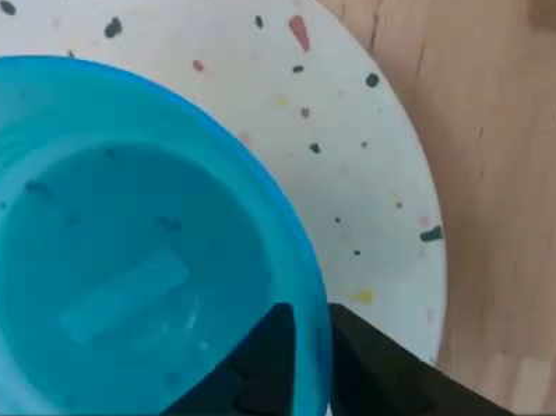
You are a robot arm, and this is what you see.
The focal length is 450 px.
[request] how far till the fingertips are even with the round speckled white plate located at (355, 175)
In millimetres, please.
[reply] 14 mm or so.
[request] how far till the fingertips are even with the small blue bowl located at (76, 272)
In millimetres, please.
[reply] 29 mm or so.
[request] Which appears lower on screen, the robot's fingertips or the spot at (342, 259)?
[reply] The robot's fingertips are lower in the shot.
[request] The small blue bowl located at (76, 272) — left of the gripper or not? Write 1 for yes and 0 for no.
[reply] 1
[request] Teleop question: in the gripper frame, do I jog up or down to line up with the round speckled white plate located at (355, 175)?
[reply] It's up in the gripper's frame.
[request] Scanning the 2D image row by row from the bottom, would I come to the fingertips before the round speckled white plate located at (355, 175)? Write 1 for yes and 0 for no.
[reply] 1.
